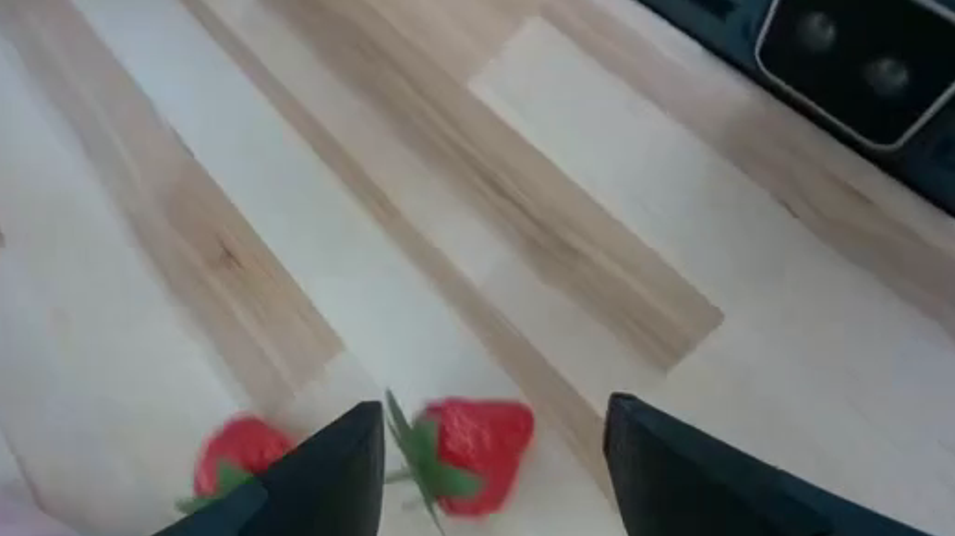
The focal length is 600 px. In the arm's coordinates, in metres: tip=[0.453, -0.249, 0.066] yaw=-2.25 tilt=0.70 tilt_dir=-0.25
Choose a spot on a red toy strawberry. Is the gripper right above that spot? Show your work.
Red toy strawberry: pixel (464, 442)
Where the gripper would land: (549, 447)
Gap right in the picture ≈ -0.016 m
Gap up in the picture ≈ 0.000 m
Picture right, in the arm's axes = (cos(yaw), sin(yaw)) = (cos(-2.25), sin(-2.25)) = (-0.628, -0.778)
Picture up, in the arm's axes = (-sin(yaw), cos(yaw)) = (0.778, -0.628)
Move = gap right × picture right + gap up × picture up = -0.016 × (-0.628, -0.778) + 0.000 × (0.778, -0.628) = (0.010, 0.012) m
Goal = tip + move = (0.453, -0.249) + (0.010, 0.012) = (0.463, -0.237) m
Length of the move = √(0.010² + 0.012²) = 0.016 m
Lined up (within 0.02 m)? 0.016 < 0.02, so yes
